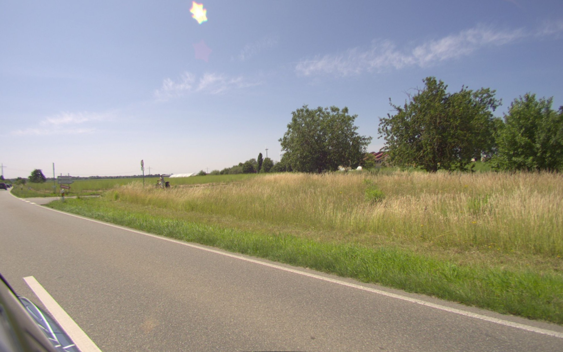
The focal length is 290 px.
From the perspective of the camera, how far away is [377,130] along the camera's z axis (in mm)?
24237

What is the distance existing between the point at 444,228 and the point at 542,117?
52.0 feet

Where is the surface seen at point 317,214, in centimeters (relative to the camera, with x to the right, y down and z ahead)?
(143, 137, 1034)

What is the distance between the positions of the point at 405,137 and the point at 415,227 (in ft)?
57.6

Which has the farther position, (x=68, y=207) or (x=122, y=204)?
(x=122, y=204)

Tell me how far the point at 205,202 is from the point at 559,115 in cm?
1986

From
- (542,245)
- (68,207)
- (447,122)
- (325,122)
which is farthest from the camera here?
(325,122)

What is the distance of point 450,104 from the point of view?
19647 millimetres

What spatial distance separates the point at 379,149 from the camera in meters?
26.0

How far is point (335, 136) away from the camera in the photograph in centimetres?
3117

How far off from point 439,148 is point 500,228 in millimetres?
17387

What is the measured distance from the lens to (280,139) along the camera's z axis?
35727 millimetres

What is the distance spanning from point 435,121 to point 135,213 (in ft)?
65.6

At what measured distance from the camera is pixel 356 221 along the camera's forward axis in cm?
840

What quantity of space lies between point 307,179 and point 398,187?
25.8 ft

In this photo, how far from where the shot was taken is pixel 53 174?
1219 inches

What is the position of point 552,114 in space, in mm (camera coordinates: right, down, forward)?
(14839, -3144, 15751)

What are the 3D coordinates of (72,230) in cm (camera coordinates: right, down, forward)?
(-628, 166, 897)

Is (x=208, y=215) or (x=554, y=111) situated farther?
(x=554, y=111)

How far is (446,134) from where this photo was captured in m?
20.2

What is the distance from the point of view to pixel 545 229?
20.1 feet

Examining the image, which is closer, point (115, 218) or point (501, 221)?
point (501, 221)

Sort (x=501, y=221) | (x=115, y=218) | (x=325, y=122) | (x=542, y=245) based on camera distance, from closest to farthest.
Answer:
(x=542, y=245)
(x=501, y=221)
(x=115, y=218)
(x=325, y=122)
